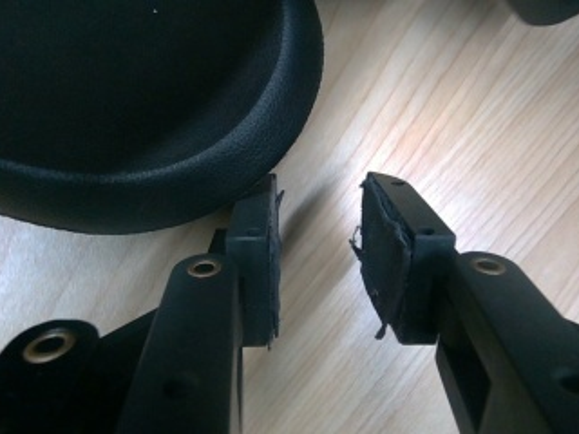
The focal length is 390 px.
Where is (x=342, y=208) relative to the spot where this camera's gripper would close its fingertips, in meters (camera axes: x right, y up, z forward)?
(0.010, -0.002, 0.012)

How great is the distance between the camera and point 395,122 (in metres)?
0.12

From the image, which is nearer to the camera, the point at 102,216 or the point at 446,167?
the point at 102,216

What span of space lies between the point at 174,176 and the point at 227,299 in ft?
0.10

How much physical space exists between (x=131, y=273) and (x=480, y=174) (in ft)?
0.36

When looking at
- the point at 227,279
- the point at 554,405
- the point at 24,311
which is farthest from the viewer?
the point at 24,311

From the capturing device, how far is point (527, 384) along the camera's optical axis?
0.04 metres

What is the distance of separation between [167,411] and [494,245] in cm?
11.4

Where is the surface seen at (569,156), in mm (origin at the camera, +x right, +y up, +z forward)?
(94, 20, 129)

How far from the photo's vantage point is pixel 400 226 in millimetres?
79

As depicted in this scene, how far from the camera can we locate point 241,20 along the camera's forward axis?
0.09 metres

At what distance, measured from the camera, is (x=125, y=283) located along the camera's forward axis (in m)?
0.11

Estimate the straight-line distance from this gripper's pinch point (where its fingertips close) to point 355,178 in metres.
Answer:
0.02

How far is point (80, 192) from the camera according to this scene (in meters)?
0.07

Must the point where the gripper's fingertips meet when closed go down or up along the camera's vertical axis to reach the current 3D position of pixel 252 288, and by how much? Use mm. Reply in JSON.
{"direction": "down", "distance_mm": 18}

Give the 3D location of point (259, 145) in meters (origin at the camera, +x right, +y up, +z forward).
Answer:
(-0.006, 0.015, 0.082)

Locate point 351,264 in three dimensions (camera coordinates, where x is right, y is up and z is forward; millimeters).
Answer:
(19, -14, 119)

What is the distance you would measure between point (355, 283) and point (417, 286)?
1.74 inches

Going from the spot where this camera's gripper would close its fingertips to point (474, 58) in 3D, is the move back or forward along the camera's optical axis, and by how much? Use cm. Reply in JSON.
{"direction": "forward", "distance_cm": 2.1}

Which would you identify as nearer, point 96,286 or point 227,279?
point 227,279

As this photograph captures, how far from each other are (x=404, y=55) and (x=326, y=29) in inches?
1.04

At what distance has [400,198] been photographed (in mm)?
87

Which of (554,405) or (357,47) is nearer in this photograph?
(554,405)

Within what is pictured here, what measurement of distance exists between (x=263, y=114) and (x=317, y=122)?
0.143 ft

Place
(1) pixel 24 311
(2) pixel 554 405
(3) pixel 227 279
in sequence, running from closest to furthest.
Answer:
(2) pixel 554 405 < (3) pixel 227 279 < (1) pixel 24 311

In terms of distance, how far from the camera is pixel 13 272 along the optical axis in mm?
108

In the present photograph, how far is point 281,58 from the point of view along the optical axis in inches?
3.21
